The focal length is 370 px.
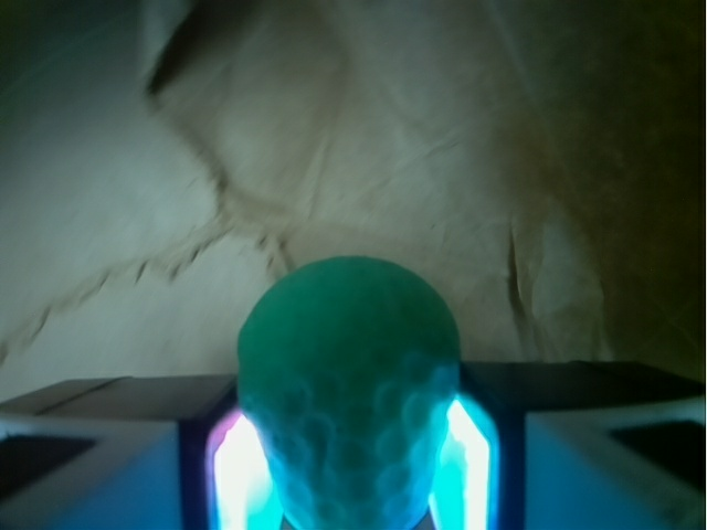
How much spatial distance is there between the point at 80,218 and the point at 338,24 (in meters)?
0.090

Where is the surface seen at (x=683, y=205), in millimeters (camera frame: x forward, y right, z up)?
(61, 64, 12)

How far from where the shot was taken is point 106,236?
0.096m

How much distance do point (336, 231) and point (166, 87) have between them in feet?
0.183

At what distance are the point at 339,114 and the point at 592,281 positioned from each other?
80mm

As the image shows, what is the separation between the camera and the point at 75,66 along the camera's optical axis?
0.310 feet

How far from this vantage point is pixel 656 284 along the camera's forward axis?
2.78 inches

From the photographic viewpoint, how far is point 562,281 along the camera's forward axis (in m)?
0.091

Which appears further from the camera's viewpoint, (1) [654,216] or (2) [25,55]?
(2) [25,55]

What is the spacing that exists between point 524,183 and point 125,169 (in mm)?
108

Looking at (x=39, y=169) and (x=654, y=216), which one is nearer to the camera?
(x=654, y=216)

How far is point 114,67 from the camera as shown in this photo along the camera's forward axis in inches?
3.80

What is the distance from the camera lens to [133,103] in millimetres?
98

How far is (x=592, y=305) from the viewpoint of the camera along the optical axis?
86 millimetres

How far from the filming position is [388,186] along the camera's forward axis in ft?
0.341

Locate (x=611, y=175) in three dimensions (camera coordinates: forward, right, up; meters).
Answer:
(0.074, 0.059, 0.020)

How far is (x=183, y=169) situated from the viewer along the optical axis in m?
0.100

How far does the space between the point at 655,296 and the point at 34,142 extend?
158 mm

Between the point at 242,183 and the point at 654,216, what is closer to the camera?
the point at 654,216

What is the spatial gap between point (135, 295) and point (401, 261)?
73 mm

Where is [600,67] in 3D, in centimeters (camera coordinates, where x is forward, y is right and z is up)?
(6.5, 5.1, 3.9)
